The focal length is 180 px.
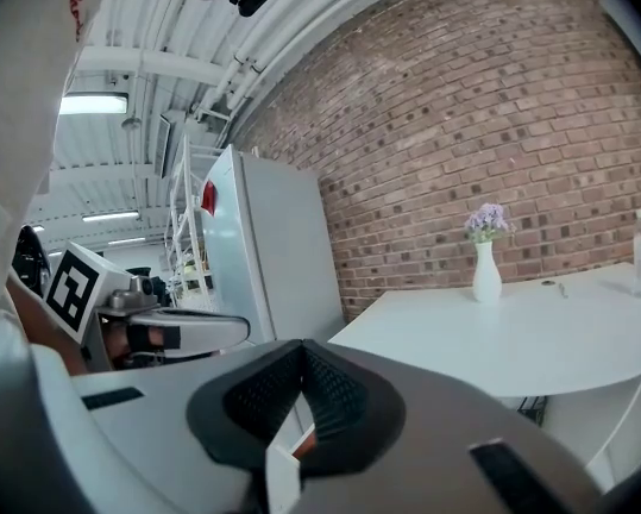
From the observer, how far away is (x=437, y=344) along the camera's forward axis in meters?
0.396

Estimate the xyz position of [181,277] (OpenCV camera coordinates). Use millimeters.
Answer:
(-1457, 227, 1579)

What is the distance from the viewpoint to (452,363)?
31.2 centimetres

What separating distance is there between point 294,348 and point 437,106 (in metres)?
1.054

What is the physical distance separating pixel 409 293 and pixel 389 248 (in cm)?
24.4

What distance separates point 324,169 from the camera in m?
1.065

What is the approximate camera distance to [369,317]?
663 mm

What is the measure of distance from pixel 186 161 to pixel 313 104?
3.124ft

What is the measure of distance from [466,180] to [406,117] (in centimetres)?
41.3

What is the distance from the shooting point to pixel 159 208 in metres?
3.368

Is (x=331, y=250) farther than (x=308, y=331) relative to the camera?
Yes

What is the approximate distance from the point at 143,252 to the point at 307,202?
196.88 inches

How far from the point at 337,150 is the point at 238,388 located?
1.162 meters

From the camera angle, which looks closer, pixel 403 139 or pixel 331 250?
pixel 403 139

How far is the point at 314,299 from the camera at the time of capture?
35.13 inches

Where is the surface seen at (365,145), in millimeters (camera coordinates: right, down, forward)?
(251, -594, 870)

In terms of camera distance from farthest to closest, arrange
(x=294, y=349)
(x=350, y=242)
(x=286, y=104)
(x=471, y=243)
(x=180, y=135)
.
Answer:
(x=180, y=135) > (x=286, y=104) > (x=350, y=242) > (x=471, y=243) > (x=294, y=349)

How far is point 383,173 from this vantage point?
0.846m

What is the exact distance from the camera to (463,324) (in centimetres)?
43.9

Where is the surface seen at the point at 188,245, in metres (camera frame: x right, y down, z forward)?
(-1.493, -0.125, 1.738)

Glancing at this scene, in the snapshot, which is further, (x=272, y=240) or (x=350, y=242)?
(x=350, y=242)

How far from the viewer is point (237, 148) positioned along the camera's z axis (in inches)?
67.56

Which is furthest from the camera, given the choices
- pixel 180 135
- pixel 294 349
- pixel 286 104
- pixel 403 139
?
pixel 180 135
